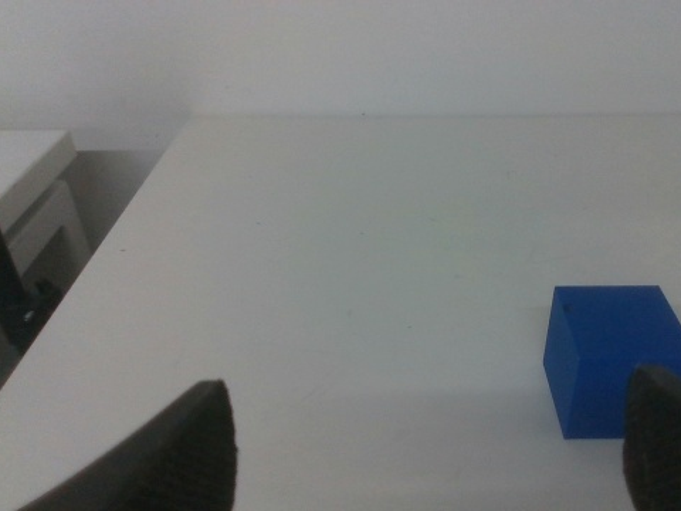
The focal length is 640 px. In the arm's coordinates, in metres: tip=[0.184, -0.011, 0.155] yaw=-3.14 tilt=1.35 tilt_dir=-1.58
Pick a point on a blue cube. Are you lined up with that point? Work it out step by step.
Blue cube: pixel (616, 359)
Spot straight below the gripper: below the picture
Offset right in the picture ≈ 0.081 m
Offset up in the picture ≈ 0.115 m
Picture right, in the arm's axes = (cos(yaw), sin(yaw)) = (cos(-3.14), sin(-3.14)) = (-1.000, -0.002)
Picture up, in the arm's axes = (-sin(yaw), cos(yaw)) = (0.002, -1.000)
Move = offset right × picture right + offset up × picture up = 0.081 × (-1.000, -0.002) + 0.115 × (0.002, -1.000) = (-0.081, -0.115) m
Goal = tip + move = (0.184, -0.011) + (-0.081, -0.115) = (0.103, -0.126) m
Distance to move = √((-0.081)² + (-0.115)²) = 0.141 m
Lined up (within 0.02 m)? 0.141 ≥ 0.02, so no
